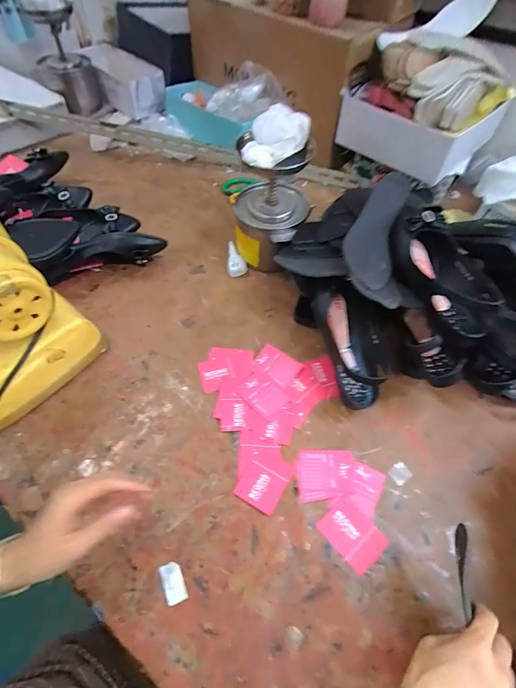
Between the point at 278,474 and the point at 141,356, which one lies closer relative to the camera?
the point at 278,474

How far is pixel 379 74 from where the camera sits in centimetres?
76.0

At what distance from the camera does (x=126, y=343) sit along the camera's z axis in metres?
0.61

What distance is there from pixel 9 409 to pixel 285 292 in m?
0.47

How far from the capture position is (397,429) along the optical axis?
52.9 cm

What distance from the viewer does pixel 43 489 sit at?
468 mm

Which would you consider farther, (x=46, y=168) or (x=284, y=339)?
(x=46, y=168)

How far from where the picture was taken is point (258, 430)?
521mm

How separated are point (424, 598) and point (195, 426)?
1.155 ft

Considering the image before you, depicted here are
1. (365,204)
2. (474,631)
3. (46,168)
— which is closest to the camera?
(474,631)

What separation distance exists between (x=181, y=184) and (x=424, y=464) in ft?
2.61

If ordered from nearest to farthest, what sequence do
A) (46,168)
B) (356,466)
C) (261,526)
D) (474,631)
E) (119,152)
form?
(474,631) < (261,526) < (356,466) < (46,168) < (119,152)

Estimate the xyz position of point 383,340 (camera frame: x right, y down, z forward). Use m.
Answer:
(0.194, -0.005, 0.551)

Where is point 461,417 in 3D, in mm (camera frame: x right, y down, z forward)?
(311, 113, 547)

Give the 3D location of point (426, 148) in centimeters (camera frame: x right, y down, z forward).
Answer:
(34.6, -40.1, 73.4)

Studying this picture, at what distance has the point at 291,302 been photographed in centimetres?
65.5

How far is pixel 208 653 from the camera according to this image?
379 millimetres

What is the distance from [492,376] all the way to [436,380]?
120 millimetres

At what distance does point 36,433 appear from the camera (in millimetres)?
514

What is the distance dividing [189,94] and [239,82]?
18.0cm

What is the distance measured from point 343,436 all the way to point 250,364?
183 millimetres

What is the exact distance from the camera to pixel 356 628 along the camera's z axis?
1.293ft
